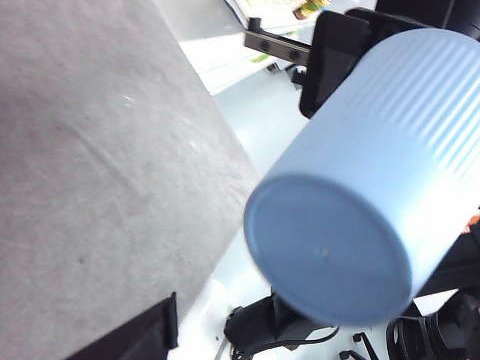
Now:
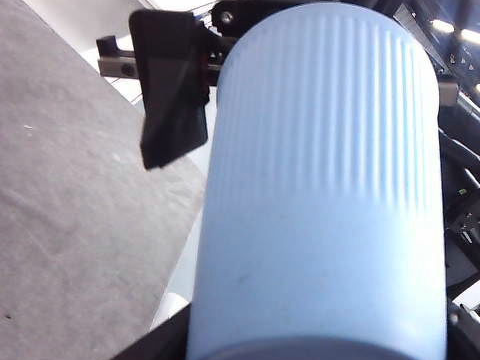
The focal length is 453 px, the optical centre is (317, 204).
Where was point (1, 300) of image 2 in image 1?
[79, 245]
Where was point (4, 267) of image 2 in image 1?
[87, 216]
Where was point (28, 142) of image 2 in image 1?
[125, 112]
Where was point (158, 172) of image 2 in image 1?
[225, 166]
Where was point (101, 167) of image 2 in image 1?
[179, 149]
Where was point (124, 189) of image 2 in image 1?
[193, 174]
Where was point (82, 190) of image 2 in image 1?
[160, 166]
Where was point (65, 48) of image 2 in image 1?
[169, 36]
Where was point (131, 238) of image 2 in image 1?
[191, 220]
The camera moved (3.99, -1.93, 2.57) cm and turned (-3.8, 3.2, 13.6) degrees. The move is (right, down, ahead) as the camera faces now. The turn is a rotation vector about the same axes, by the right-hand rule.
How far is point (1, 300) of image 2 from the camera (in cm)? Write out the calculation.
In image 1: (79, 245)
Lens distortion: small
Without the rotation = (79, 245) rotated by (3.8, -3.2, -13.6) degrees = (61, 275)
Parallax in x = 61 - 1 = 60 px
Pixels from centre = 61 - 317 = -256 px
Depth = (focal length * move right - pixels from centre * move ahead) / parallax = (453 * 3.99 - (-256) * 2.57) / 60 = (1807.47 - (-657.92)) / 60 = 2465.39 / 60 = 41.1 cm
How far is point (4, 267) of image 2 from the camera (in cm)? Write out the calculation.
In image 1: (87, 216)
Lens distortion: small
Without the rotation = (87, 216) rotated by (3.8, -3.2, -13.6) degrees = (61, 244)
Parallax in x = 61 - 4 = 57 px
Pixels from centre = 61 - 317 = -256 px
Depth = (focal length * move right - pixels from centre * move ahead) / parallax = (453 * 3.99 - (-256) * 2.57) / 57 = (1807.47 - (-657.92)) / 57 = 2465.39 / 57 = 43.3 cm
